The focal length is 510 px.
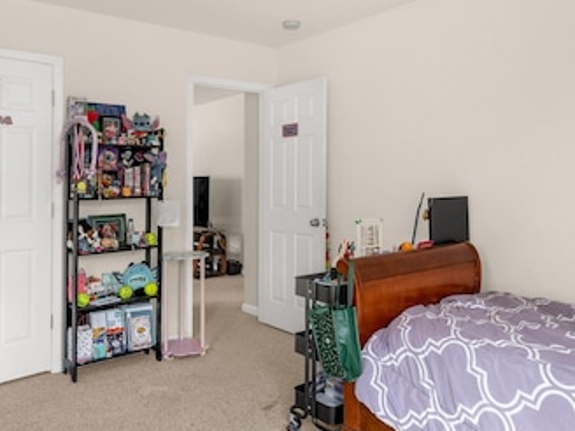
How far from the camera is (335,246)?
405cm

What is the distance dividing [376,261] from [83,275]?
6.57 ft

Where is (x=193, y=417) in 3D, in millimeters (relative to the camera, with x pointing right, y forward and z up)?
(-516, 2799, -1091)

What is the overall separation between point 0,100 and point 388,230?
107 inches

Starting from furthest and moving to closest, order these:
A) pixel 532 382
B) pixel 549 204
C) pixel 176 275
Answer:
1. pixel 176 275
2. pixel 549 204
3. pixel 532 382

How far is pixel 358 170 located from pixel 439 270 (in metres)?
1.27

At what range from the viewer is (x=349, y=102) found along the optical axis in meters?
3.88

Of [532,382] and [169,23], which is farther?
[169,23]

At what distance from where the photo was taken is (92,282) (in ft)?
11.3

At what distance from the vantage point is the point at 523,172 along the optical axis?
294 centimetres

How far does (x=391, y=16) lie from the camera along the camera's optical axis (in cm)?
353

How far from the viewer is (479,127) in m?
3.12

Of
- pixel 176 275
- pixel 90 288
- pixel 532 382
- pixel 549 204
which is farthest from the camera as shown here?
pixel 176 275

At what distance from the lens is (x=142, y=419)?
9.08 feet

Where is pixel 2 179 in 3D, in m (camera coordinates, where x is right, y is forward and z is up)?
(-1.81, 3.10, 0.23)

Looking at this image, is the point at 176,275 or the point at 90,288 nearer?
the point at 90,288

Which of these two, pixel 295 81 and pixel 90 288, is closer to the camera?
pixel 90 288

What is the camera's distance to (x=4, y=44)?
3.11 m

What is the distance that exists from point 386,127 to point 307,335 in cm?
172

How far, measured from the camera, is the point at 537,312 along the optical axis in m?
2.54

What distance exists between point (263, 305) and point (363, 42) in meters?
2.38

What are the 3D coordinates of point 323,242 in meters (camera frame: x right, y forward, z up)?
(0.27, 3.99, -0.20)

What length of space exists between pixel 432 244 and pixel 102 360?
2260 mm
